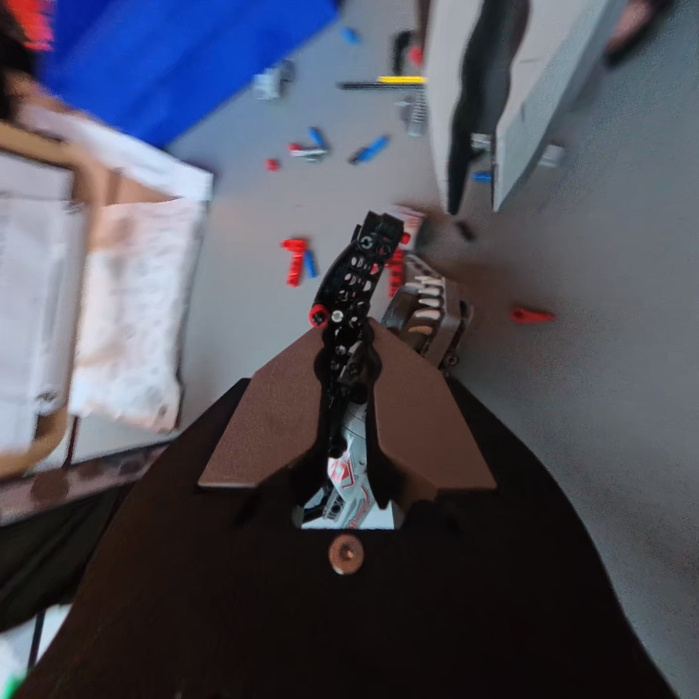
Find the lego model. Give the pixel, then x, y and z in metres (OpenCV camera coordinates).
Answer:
(353,287), at (0.002, -0.027, 0.127)

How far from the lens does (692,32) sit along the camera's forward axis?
0.159 meters

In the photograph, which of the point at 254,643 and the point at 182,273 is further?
the point at 182,273

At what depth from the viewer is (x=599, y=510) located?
0.503 feet

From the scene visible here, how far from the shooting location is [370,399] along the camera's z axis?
88 millimetres

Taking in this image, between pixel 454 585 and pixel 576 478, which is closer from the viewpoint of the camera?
pixel 454 585

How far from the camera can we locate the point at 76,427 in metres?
0.391

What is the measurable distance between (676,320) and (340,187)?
23.4cm

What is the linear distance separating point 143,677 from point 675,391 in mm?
219

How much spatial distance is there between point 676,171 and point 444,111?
13.7 centimetres

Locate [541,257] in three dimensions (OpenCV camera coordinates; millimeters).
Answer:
(117, -56, 179)

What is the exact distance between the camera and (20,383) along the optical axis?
0.271m

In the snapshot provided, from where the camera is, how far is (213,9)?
9.52 inches

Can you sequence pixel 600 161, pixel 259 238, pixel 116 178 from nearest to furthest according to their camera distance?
pixel 600 161 < pixel 259 238 < pixel 116 178

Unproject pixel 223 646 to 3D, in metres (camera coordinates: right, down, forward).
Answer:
(-0.017, 0.041, 0.041)

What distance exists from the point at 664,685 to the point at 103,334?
1.457ft

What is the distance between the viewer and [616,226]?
164mm

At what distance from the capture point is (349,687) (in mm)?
37
